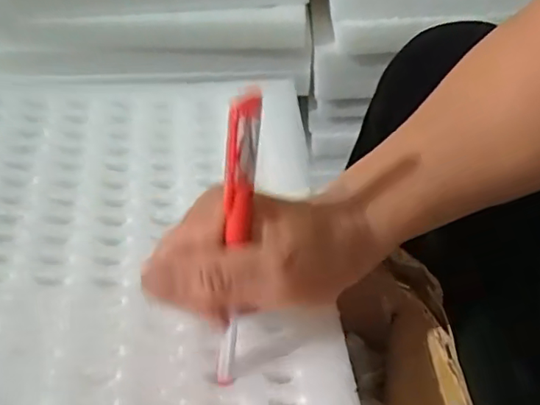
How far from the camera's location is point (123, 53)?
0.553 metres

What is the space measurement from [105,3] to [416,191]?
1.220 feet

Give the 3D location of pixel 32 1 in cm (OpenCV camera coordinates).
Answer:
(-22.1, -18.7, 51.1)

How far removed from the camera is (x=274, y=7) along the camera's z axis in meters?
0.535

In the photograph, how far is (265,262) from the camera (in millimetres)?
238

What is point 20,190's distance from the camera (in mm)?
338

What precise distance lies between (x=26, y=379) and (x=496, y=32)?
0.320 meters

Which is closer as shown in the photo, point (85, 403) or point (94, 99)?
point (85, 403)

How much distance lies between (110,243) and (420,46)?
0.903 feet

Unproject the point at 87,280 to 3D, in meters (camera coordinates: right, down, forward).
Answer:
(-0.101, 0.043, 0.304)

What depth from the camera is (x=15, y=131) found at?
0.369 meters

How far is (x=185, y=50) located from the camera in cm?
55.0

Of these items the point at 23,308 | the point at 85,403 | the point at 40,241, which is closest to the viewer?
the point at 85,403

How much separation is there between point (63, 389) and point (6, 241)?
0.101 metres

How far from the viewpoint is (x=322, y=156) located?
0.676m

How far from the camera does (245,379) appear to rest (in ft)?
0.899

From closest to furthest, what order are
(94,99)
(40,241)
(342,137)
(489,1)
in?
(40,241)
(94,99)
(489,1)
(342,137)

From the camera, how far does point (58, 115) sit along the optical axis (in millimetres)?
381

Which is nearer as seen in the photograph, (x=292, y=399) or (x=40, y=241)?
(x=292, y=399)

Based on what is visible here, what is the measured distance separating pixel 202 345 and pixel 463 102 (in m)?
0.196

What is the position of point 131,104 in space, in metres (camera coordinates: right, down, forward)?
(-0.100, -0.070, 0.396)

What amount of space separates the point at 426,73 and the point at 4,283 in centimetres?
34.0

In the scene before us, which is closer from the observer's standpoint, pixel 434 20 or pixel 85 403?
pixel 85 403
